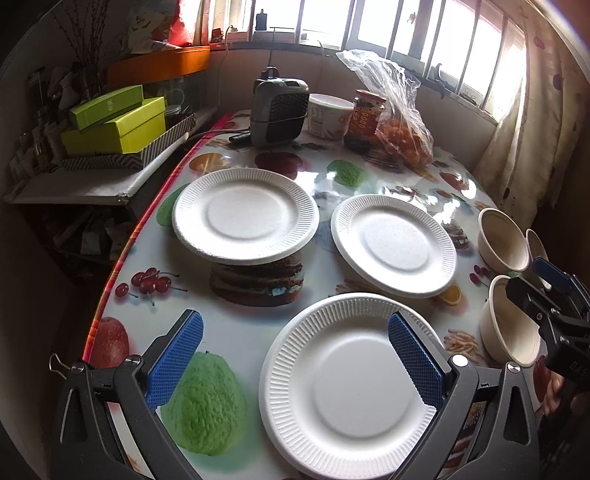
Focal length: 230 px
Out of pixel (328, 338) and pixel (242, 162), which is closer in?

Between pixel (242, 162) and pixel (328, 338), the nearer to the camera turns out to be pixel (328, 338).

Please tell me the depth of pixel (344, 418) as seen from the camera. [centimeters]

The depth of pixel (344, 418) is 14.0 centimetres.

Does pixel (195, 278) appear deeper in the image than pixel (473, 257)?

No

